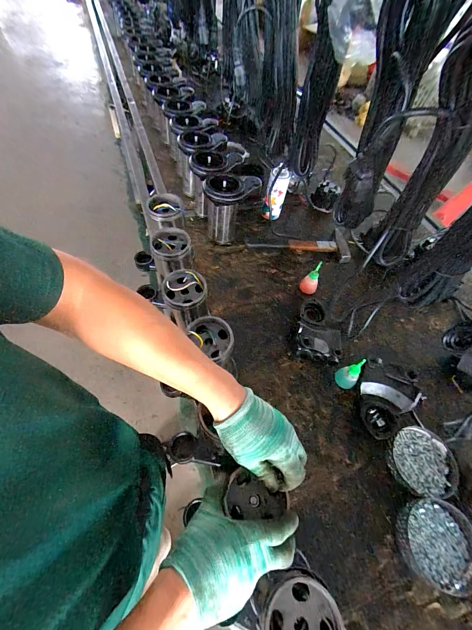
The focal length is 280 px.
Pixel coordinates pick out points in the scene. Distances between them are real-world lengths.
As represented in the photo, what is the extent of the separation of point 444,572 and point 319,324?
1.695 ft

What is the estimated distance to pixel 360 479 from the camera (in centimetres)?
57.1

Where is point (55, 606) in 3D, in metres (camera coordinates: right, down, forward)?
(-0.135, 0.219, 0.212)

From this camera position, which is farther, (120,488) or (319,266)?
(319,266)

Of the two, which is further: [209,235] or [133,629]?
[209,235]

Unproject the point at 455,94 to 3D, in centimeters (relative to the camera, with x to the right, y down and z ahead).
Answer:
(23.9, -23.9, 30.6)

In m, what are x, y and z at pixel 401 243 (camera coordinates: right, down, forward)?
(0.288, -0.124, 0.491)

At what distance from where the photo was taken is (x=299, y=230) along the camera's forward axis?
1.025 meters

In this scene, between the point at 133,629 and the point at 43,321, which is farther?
the point at 43,321

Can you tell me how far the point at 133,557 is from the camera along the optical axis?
33.9 cm

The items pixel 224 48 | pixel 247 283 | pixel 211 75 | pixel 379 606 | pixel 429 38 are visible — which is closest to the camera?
pixel 429 38

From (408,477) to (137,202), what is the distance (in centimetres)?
213.2

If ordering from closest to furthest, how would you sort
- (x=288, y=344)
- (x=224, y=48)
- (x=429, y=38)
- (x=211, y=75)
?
(x=429, y=38), (x=288, y=344), (x=224, y=48), (x=211, y=75)

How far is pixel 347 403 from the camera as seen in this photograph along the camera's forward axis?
65.2cm

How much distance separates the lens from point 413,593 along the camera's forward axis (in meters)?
0.483

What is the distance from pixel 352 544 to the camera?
51.5 cm

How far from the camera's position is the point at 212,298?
80.9 centimetres

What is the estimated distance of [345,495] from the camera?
55.8cm

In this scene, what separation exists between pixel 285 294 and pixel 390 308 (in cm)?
31.1

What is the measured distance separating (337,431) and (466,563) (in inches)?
11.36

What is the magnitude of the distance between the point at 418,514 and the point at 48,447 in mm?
645

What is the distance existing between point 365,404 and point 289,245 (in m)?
0.511

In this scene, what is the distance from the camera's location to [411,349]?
2.522ft
